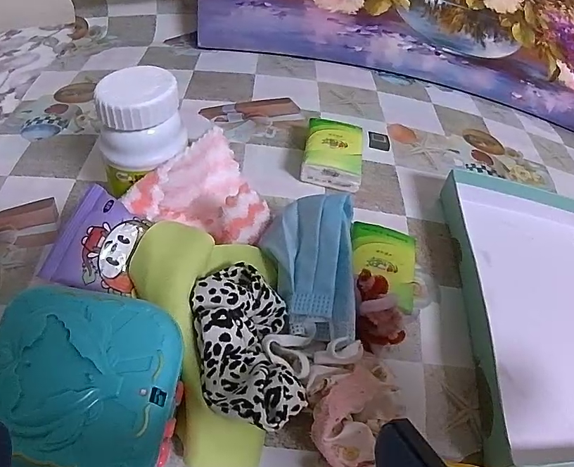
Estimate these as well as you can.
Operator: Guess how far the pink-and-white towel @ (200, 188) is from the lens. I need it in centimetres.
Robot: about 30.2 cm
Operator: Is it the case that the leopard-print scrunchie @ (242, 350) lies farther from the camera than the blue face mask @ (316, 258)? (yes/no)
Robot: no
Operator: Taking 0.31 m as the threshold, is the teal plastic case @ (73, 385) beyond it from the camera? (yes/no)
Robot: no
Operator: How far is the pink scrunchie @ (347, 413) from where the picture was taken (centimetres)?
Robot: about 20.2 cm
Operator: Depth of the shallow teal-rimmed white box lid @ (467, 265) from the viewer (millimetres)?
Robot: about 298 mm
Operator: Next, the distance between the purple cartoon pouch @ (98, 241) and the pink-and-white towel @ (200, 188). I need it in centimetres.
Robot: about 9.5 cm
